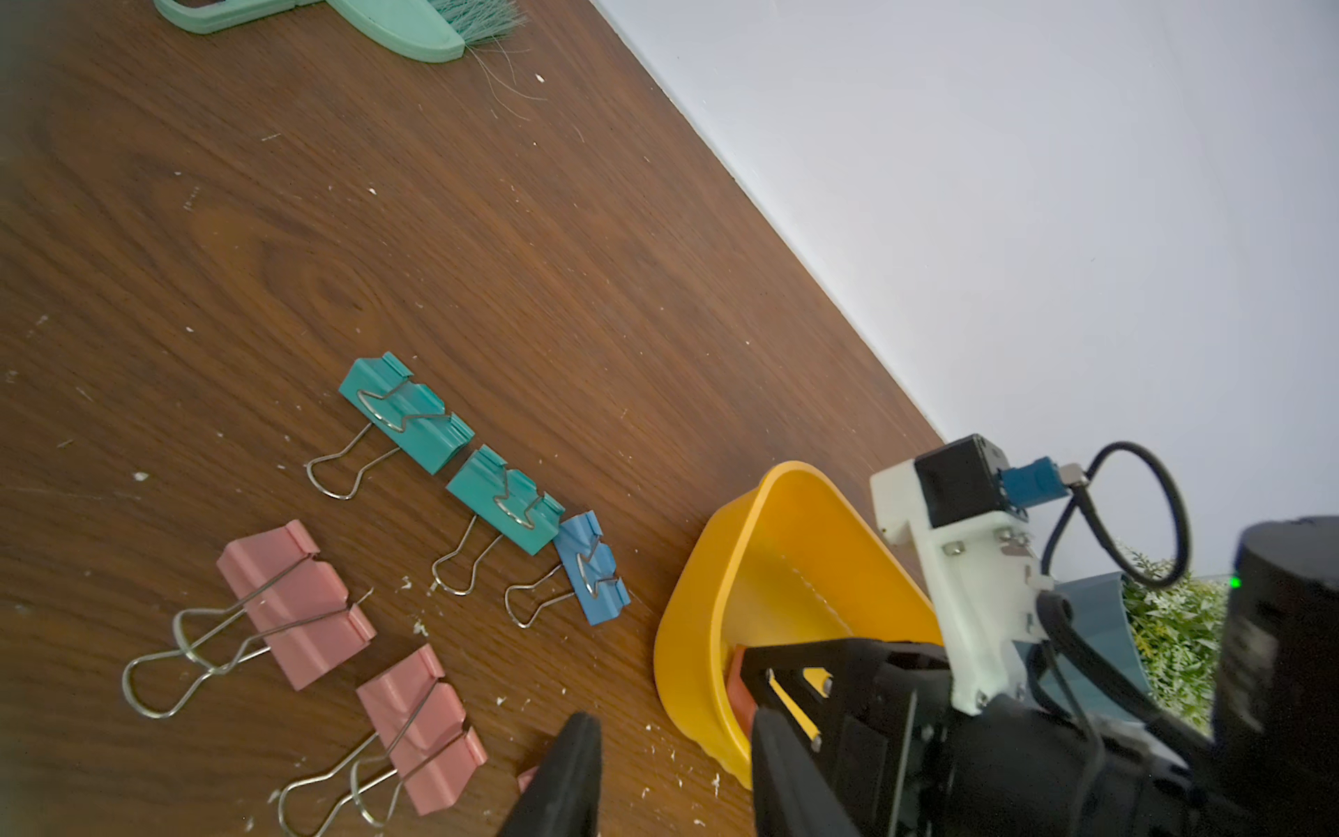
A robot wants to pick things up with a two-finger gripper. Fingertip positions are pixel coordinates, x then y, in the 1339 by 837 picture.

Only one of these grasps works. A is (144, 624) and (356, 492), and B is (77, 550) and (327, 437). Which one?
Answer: A

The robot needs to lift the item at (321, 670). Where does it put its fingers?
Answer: [[245, 508], [292, 723]]

